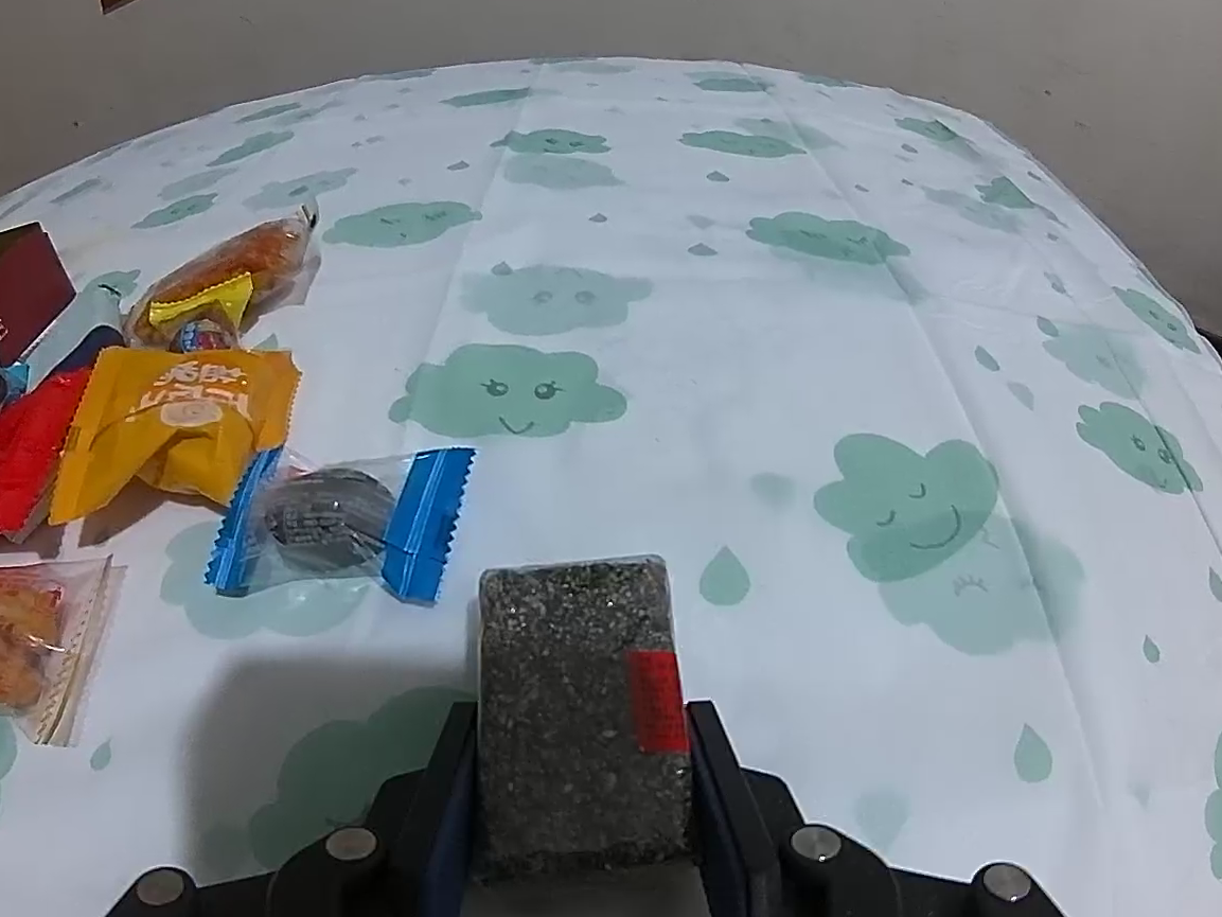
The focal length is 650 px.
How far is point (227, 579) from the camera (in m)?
0.144
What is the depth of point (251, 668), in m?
0.138
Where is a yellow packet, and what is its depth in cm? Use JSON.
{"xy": [179, 424], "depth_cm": 14.7}
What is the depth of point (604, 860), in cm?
9.4
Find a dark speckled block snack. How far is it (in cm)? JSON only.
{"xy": [580, 725], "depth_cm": 10.5}
